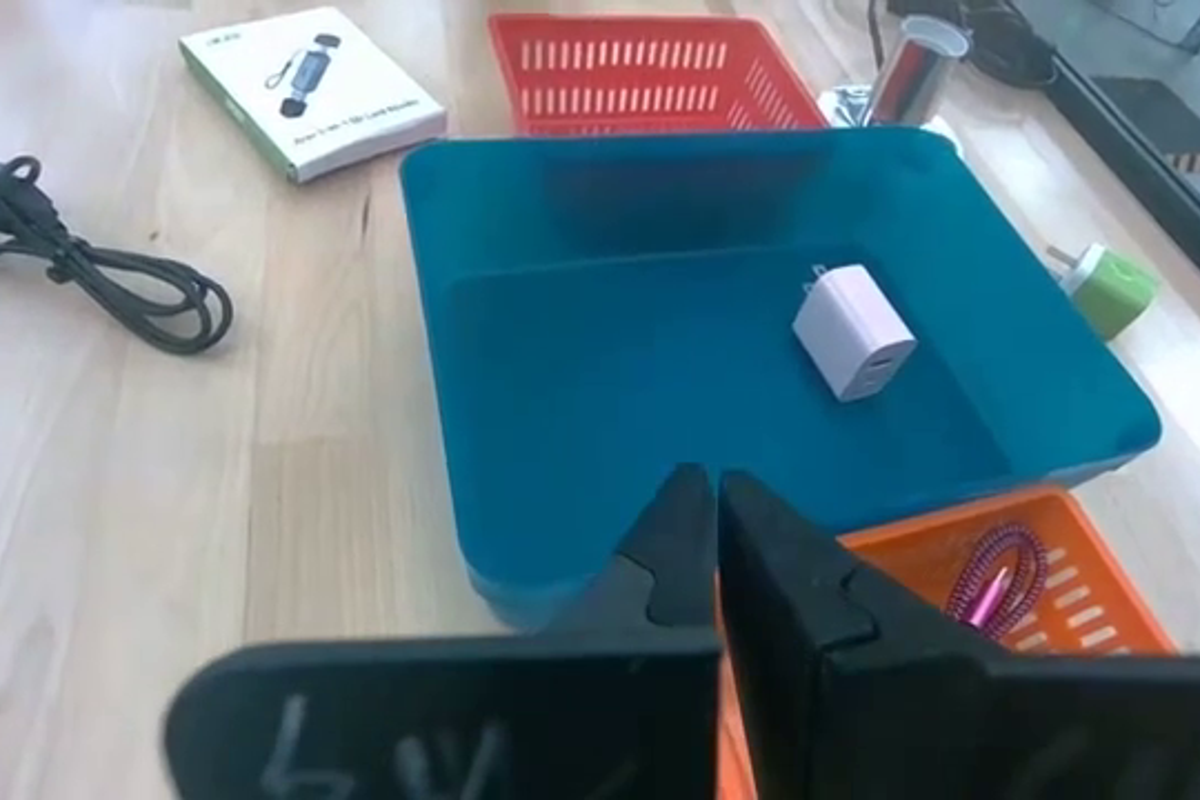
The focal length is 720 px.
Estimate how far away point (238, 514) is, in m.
0.25
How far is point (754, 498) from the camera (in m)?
0.09
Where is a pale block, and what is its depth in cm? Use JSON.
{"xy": [856, 334], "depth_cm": 30.0}
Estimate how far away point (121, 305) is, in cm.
27.9
